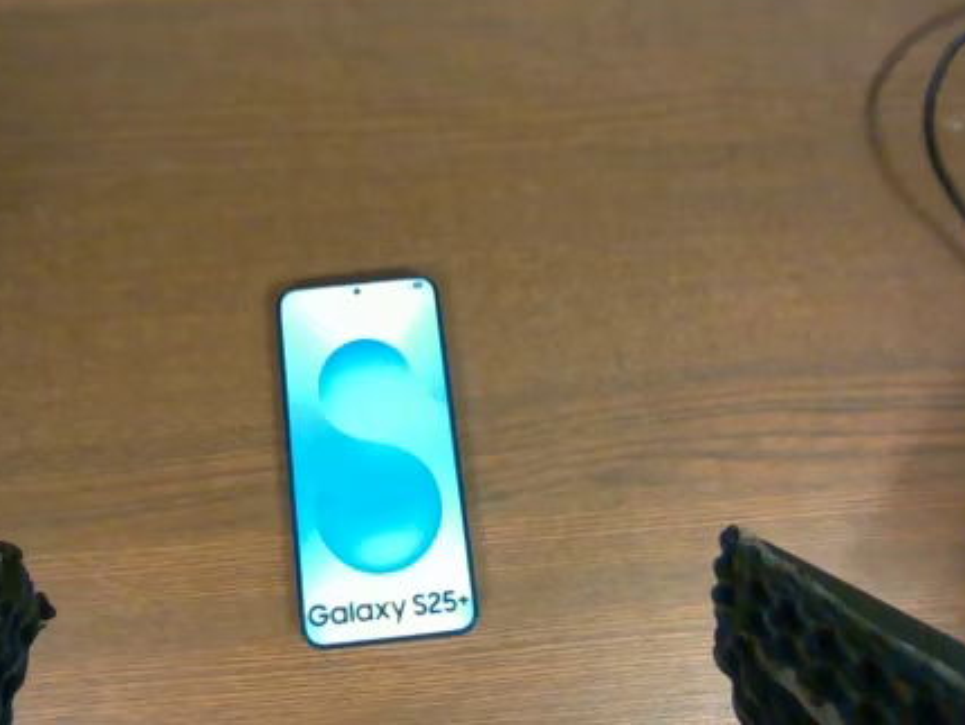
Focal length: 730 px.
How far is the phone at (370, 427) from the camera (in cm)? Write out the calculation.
Real span ~ 15.7 cm
Edges: (356, 284), (391, 637)
Span in pixels = sqrt((391 - 356)**2 + (637 - 284)**2) = 355 px
Distance = focal length * real span / span in pixels = 730 * 15.7 / 355 = 32.3 cm
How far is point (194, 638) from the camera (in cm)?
31.4
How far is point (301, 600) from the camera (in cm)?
31.3
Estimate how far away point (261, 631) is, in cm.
31.5
